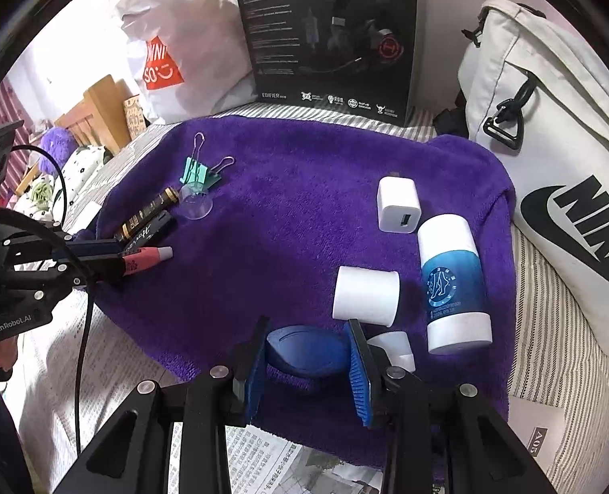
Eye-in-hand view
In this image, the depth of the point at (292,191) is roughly 195 millimeters.
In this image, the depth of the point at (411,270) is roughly 146 millimeters.
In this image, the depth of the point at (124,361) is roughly 132 millimeters.
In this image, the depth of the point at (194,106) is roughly 294 millimeters.
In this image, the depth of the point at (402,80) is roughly 205 millimeters.
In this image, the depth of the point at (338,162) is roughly 201 millimeters.
